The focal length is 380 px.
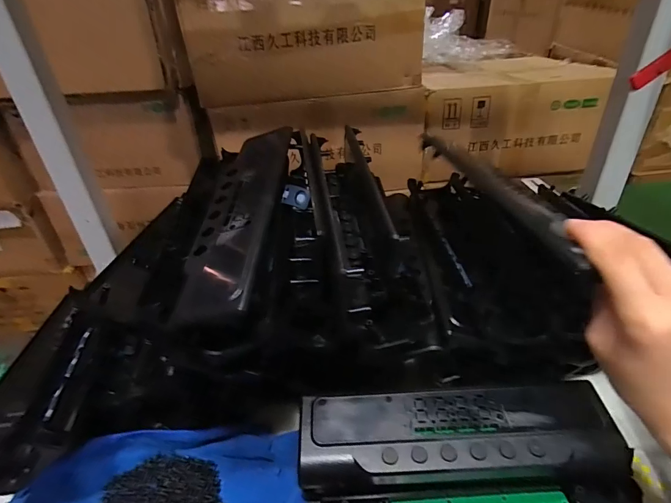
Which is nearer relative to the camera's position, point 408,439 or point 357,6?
point 408,439

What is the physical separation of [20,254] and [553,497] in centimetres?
162.6

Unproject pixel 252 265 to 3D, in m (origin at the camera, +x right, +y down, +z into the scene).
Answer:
(-0.060, 0.010, 0.275)

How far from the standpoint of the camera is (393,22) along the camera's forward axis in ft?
2.825

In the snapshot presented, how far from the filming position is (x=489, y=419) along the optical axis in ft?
0.991

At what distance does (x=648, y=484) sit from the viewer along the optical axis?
31.5 centimetres

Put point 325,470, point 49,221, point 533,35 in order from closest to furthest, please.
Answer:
point 325,470 < point 49,221 < point 533,35

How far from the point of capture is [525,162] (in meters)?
1.081

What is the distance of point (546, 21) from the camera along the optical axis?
1.522 meters

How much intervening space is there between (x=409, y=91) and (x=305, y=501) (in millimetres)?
911

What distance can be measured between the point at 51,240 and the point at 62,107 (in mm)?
1102

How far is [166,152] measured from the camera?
121.9cm

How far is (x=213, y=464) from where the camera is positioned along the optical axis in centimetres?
34.1

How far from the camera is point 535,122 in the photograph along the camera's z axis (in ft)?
3.387

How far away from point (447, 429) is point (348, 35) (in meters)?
0.848

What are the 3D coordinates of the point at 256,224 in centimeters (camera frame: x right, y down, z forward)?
(-6.3, -2.2, 30.3)

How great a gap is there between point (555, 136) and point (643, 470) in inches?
36.96

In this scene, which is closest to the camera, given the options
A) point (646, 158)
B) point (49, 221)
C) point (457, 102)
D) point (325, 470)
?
point (325, 470)

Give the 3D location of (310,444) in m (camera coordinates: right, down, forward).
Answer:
(-0.019, 0.148, 0.293)

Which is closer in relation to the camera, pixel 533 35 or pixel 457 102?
pixel 457 102

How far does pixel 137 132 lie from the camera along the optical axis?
3.751 feet

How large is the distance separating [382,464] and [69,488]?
0.870ft

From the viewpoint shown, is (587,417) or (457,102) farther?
(457,102)
